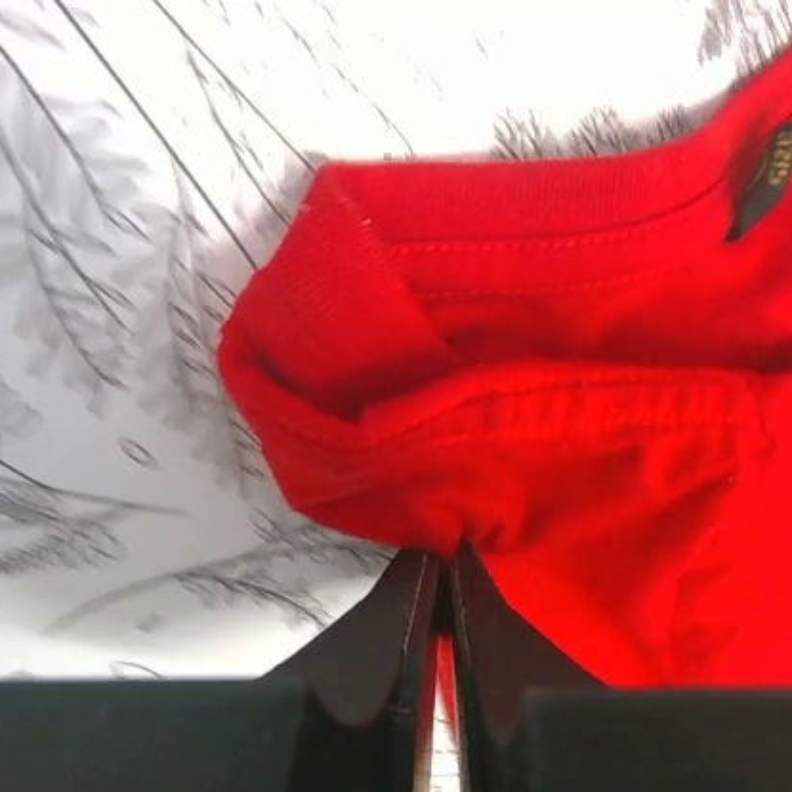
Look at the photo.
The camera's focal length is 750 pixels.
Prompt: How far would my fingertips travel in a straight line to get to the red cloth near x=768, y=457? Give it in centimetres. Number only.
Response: 8.0

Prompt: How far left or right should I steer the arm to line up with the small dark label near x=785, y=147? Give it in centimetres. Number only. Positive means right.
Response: 6.4

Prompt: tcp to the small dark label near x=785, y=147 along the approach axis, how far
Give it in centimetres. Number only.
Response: 5.2

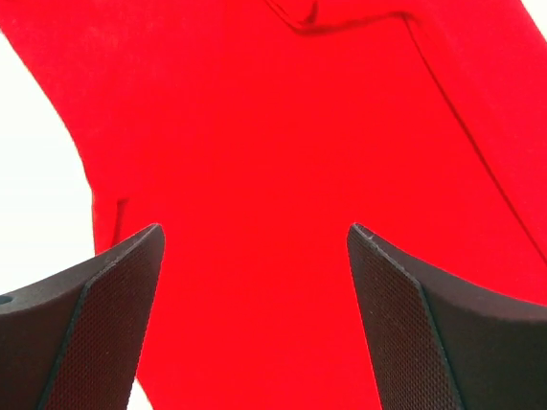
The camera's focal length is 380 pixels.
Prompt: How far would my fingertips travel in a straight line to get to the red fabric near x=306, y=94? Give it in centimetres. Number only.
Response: 14.6

